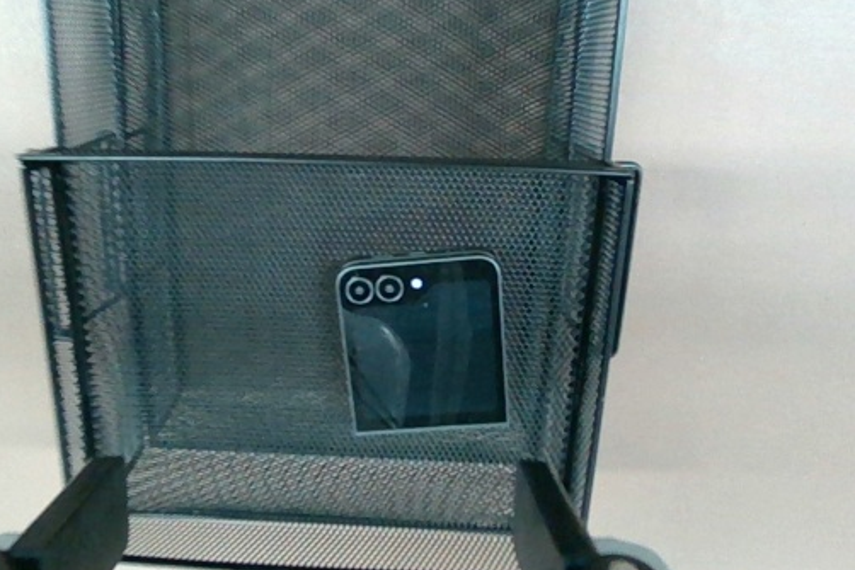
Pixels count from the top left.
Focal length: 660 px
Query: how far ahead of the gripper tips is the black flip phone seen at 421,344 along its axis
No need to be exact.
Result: 5 in ahead.
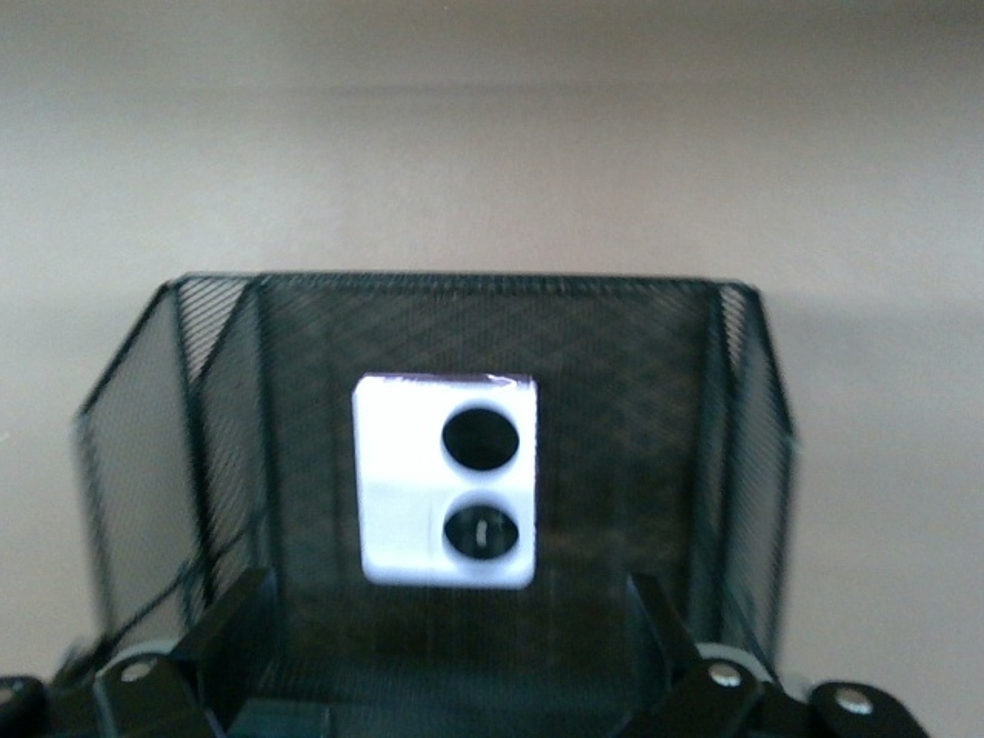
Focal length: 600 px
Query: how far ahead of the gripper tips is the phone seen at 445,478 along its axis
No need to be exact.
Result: 6 in ahead.
